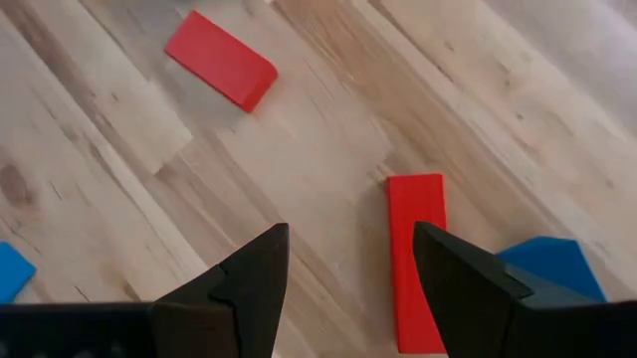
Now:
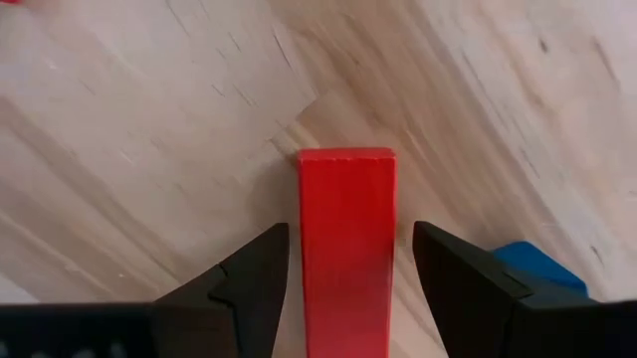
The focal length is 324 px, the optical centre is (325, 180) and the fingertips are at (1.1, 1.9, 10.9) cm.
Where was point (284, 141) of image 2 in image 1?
[375, 174]
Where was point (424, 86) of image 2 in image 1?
[454, 139]
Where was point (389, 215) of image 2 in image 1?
[443, 218]
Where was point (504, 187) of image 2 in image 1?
[516, 199]
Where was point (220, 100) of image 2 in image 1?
[340, 154]
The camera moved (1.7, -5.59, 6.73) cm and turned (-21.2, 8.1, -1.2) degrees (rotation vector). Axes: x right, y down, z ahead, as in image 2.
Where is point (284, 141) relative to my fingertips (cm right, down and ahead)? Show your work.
In image 1: (375, 174)
Lens distortion: small
Without the rotation = (375, 174) rotated by (21.2, -8.1, 1.2) degrees = (332, 49)
Disparity in y = 49 - 141 = -92 px
Pixels from centre = 49 - 180 = -131 px
Depth = (focal length * move down - pixels from centre * move ahead) / disparity = (324 * (-5.59) - (-131) * 6.73) / (-92) = (-1811.16 - (-881.63)) / (-92) = -929.53 / (-92) = 10.1 cm
Right of the camera = (x - centre x) * depth / focal length = (284 - 325) * 10.1 / 324 = -1.3 cm
Down from the camera = (y - centre y) * depth / focal length = (141 - 180) * 10.1 / 324 = -1.2 cm
From the fingertips = (right, down, depth) - fingertips = (-1.3, -1.2, 10.1) - (1.1, 1.9, 10.9) = (-2.4, -3.1, -0.8) cm
Would closing now pinch that exact spot? no
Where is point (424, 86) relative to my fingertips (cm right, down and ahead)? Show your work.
In image 1: (454, 139)
Lens distortion: small
Without the rotation = (454, 139) rotated by (21.2, -8.1, 1.2) degrees = (417, 13)
Disparity in y = 13 - 86 = -73 px
Pixels from centre = 13 - 180 = -167 px
Depth = (focal length * move down - pixels from centre * move ahead) / disparity = (324 * (-5.59) - (-167) * 6.73) / (-73) = (-1811.16 - (-1123.91)) / (-73) = -687.25 / (-73) = 9.4 cm
Right of the camera = (x - centre x) * depth / focal length = (424 - 325) * 9.4 / 324 = 2.9 cm
Down from the camera = (y - centre y) * depth / focal length = (86 - 180) * 9.4 / 324 = -2.7 cm
From the fingertips = (right, down, depth) - fingertips = (2.9, -2.7, 9.4) - (1.1, 1.9, 10.9) = (1.8, -4.6, -1.5) cm
Would closing now pinch that exact spot? no
